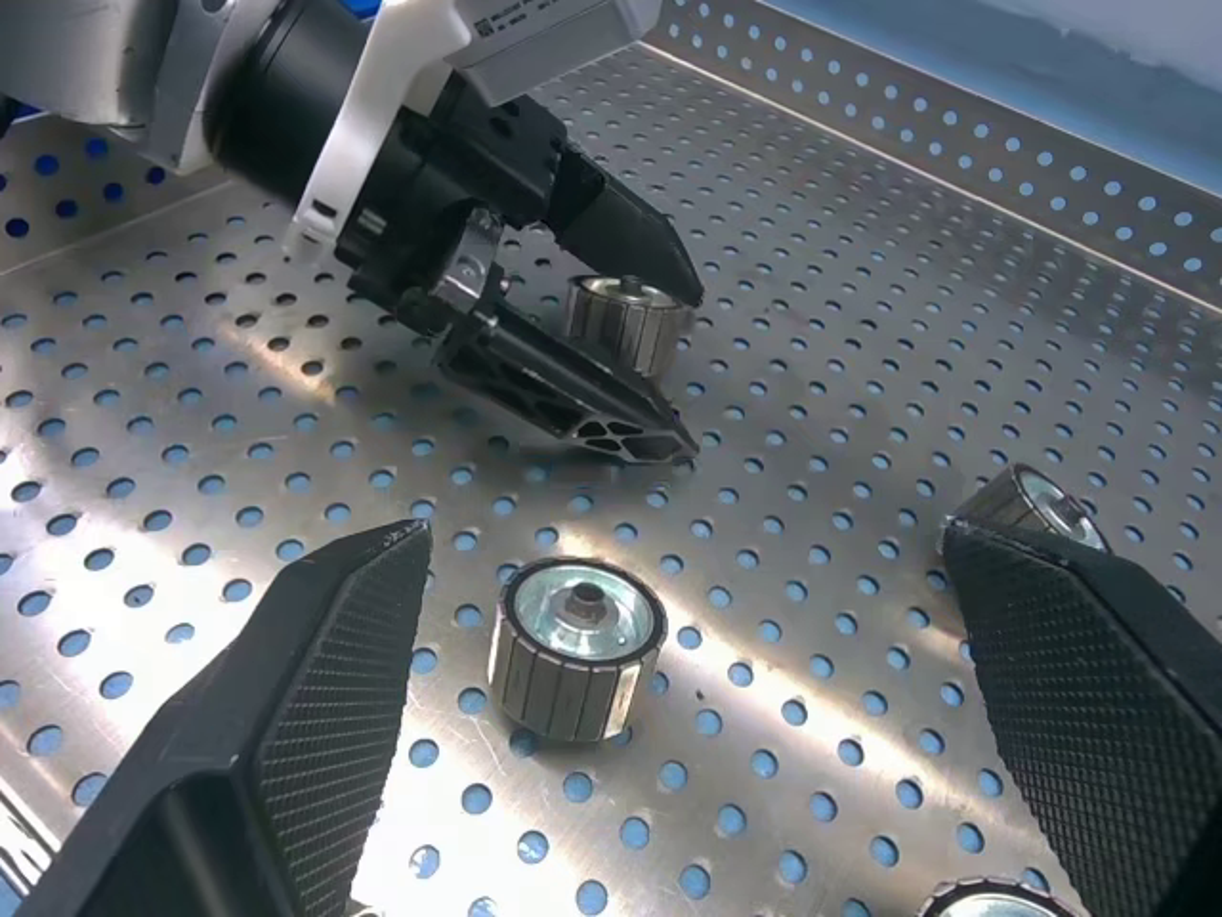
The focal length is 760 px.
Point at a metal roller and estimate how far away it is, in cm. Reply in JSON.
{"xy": [579, 635], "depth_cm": 15.9}
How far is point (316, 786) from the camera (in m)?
0.067
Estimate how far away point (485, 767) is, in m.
0.167
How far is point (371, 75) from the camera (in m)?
0.154
